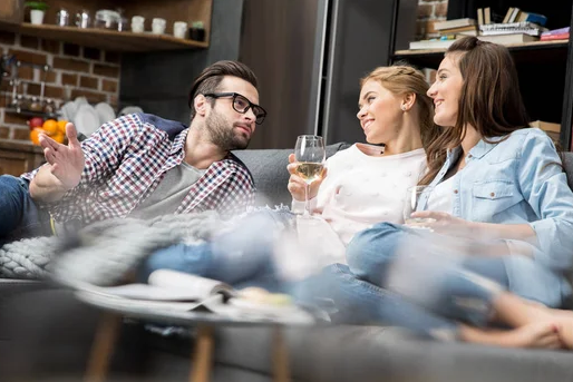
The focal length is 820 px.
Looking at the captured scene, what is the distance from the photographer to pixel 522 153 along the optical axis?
121 cm

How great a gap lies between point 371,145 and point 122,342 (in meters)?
1.45

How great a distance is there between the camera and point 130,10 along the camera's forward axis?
380cm

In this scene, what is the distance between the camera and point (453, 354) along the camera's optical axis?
0.24m

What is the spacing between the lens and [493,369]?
23 centimetres

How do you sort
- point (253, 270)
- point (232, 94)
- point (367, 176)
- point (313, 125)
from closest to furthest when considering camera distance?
point (253, 270), point (232, 94), point (367, 176), point (313, 125)

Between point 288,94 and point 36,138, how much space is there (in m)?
1.03

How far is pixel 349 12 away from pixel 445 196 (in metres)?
2.40

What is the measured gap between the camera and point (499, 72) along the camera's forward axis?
1.18 m

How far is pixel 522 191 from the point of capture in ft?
3.83

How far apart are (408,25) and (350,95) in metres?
0.47

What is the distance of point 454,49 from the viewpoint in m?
1.19

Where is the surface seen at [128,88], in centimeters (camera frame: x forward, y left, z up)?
(388, 75, 49)

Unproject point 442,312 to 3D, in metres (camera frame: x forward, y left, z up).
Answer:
(0.25, -0.05, -0.04)

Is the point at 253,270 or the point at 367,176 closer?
the point at 253,270

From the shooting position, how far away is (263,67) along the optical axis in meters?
3.43

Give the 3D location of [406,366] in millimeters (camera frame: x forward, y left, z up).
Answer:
(236, -35, -51)

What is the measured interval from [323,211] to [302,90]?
2126 mm

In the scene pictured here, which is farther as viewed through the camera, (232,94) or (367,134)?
(367,134)

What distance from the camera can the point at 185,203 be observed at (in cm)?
56

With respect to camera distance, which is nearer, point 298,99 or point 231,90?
point 231,90

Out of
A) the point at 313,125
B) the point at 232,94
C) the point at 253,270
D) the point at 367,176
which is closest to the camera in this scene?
the point at 253,270

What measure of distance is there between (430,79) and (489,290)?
3.50 metres
